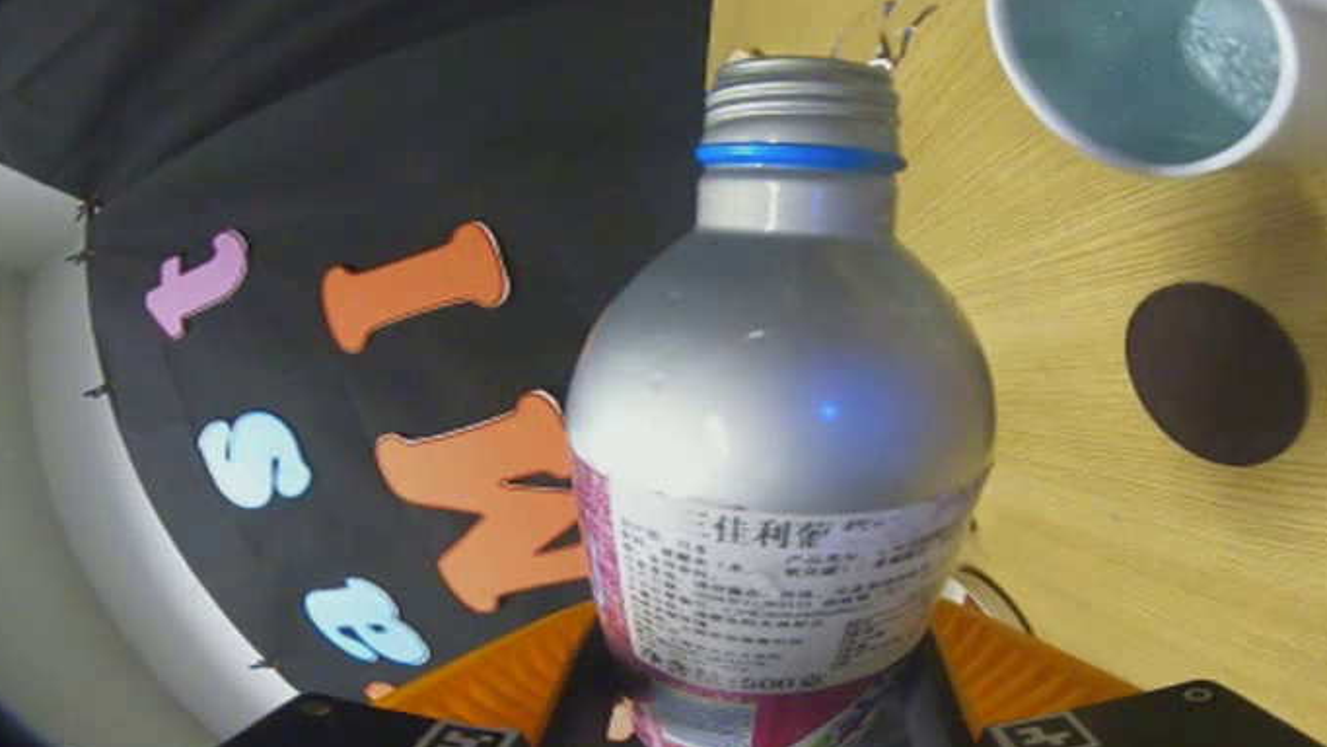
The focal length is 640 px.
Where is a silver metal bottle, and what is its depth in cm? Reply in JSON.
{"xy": [783, 390], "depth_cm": 7.6}
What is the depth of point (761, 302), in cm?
7.9
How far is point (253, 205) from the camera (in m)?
0.58
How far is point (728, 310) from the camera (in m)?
0.08
